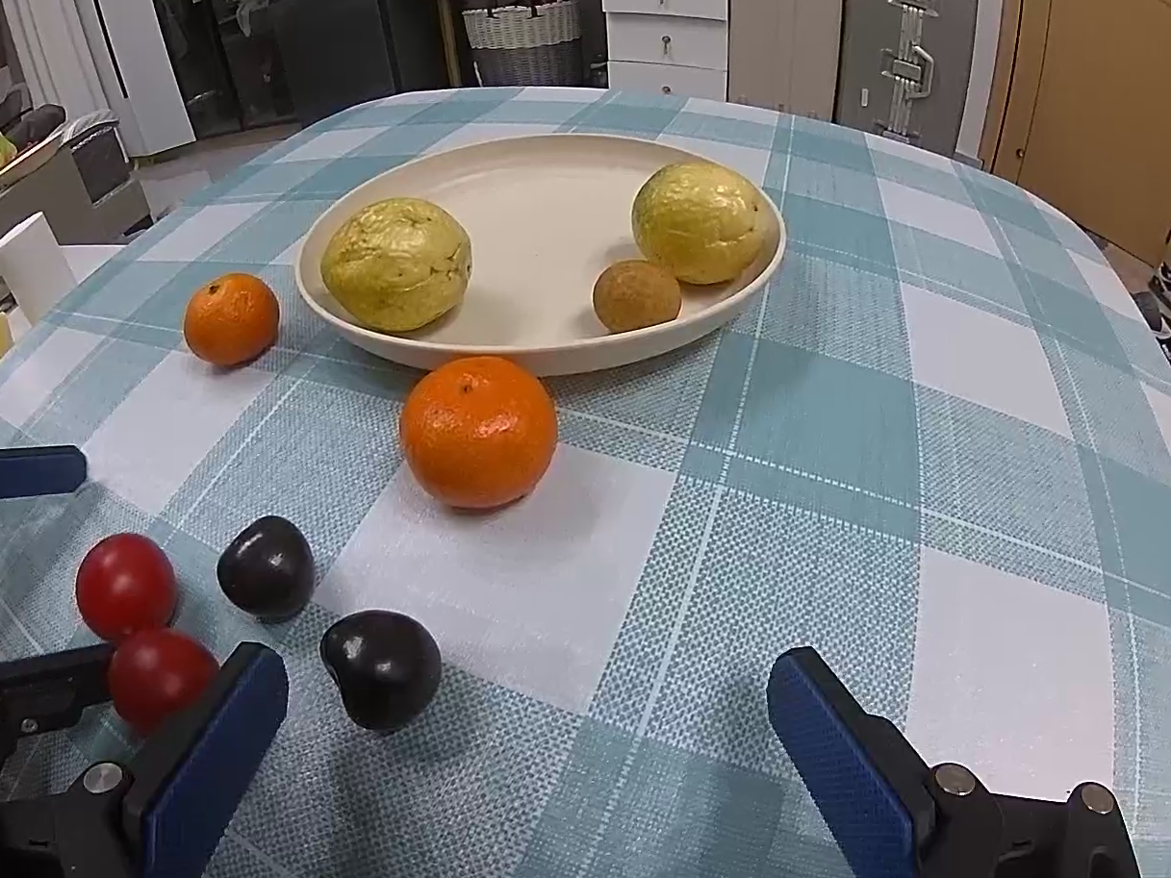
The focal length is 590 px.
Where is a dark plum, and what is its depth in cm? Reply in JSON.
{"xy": [381, 668], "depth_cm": 12.0}
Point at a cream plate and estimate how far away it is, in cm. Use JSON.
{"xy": [547, 212], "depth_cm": 27.8}
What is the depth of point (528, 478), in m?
0.158
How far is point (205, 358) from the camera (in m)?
0.222
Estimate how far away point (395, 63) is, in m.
1.599
